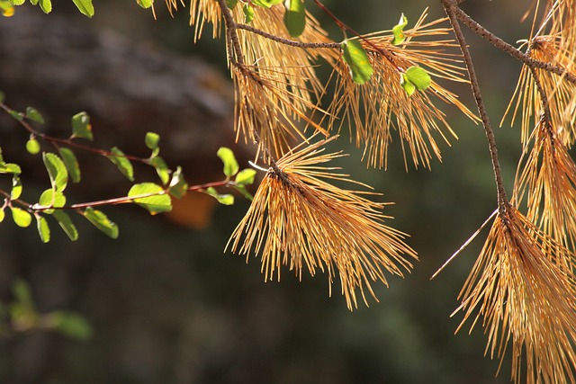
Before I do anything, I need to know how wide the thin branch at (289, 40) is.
0.4 centimetres
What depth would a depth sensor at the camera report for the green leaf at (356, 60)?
83.4 centimetres
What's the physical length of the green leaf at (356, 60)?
3.3 centimetres
